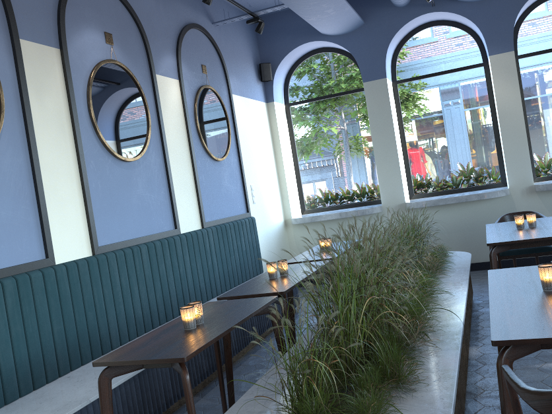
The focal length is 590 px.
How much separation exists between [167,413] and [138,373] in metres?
0.49

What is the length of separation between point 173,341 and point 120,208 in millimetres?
2049

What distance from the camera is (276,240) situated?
7.96m

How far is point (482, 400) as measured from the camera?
11.4ft

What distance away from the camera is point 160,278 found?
16.3 ft

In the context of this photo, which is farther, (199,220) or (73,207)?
(199,220)

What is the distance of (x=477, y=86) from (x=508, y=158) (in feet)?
3.79

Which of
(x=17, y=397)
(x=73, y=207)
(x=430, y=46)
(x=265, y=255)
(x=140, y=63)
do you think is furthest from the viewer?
(x=430, y=46)

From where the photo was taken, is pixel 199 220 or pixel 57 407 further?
pixel 199 220

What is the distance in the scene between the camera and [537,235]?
15.1ft

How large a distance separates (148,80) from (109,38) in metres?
0.62

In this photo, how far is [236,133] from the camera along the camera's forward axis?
7.11 m

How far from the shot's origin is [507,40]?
7.27 m

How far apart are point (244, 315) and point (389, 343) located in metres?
0.90

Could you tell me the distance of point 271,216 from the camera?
26.0 feet

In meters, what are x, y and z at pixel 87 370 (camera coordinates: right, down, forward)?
(-1.22, 1.06, 3.82)

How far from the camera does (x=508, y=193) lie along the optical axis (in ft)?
24.0

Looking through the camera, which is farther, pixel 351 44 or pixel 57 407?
pixel 351 44

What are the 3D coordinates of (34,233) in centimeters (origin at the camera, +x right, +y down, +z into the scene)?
(-156, 17, 378)

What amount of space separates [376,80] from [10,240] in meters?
5.52

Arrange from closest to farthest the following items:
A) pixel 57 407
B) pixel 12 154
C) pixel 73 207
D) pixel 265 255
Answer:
pixel 57 407
pixel 12 154
pixel 73 207
pixel 265 255

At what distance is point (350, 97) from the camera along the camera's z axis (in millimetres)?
8473

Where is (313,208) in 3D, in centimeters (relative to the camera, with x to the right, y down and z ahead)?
(56, 2, 879)
